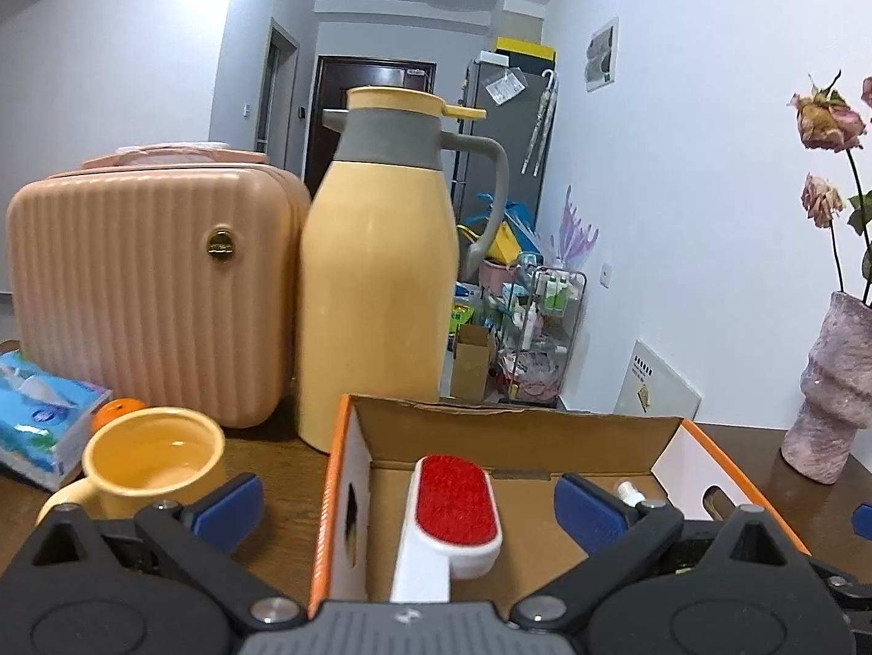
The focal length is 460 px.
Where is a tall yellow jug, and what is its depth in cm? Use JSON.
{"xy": [380, 253], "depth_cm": 33.9}
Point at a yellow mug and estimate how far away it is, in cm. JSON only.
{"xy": [145, 457], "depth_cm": 28.6}
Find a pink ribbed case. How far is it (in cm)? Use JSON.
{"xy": [125, 302], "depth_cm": 33.8}
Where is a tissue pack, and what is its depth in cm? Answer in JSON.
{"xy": [22, 415], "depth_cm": 26.4}
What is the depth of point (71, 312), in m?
0.339
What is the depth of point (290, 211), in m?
0.350
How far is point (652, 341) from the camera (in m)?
1.324
